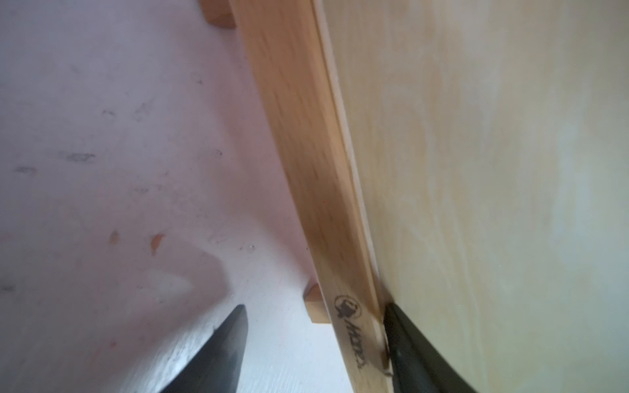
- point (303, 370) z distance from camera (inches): 5
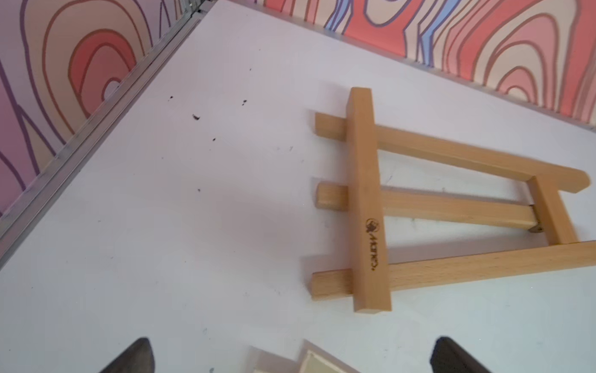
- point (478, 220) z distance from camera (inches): 11
